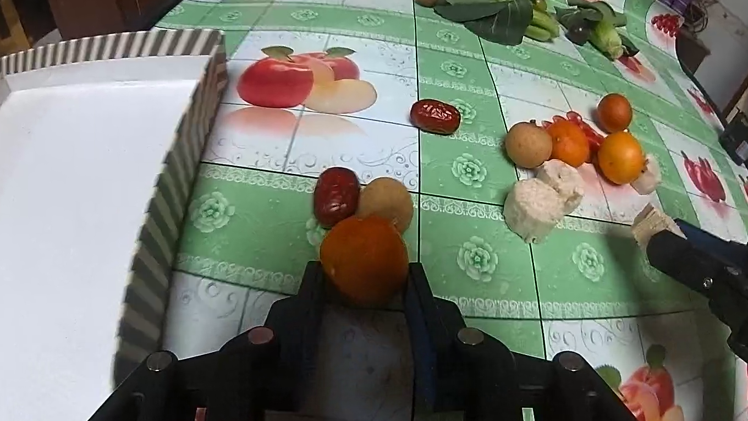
If this photo were flipped upside down, would the red date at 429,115 appear above the orange at 365,259?
No
In a camera coordinate system whose z axis points into the scene, would the red date sit at a lower z than the orange at 365,259?
No
Leaving out the nearer of the orange at 365,259 and the red date to the camera, is the orange at 365,259 the one left?
No
